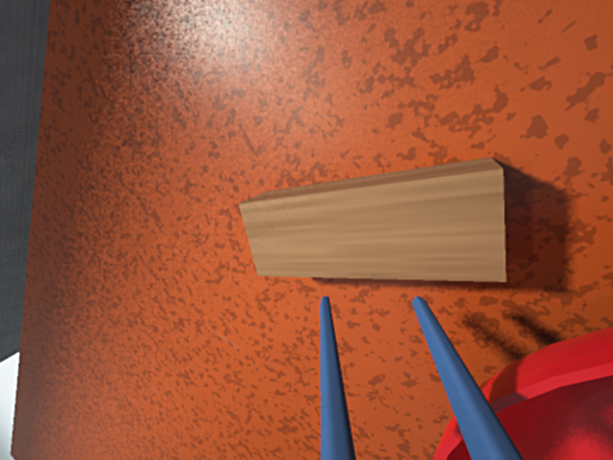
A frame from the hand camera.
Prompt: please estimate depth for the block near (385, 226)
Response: 110 mm

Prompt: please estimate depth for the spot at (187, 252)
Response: 195 mm

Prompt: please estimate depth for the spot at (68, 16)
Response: 164 mm

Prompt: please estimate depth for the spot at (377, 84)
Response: 118 mm

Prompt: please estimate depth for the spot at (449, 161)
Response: 119 mm

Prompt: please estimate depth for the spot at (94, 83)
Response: 174 mm

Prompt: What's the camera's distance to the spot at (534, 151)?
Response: 108 mm

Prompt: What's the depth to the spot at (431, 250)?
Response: 107 mm

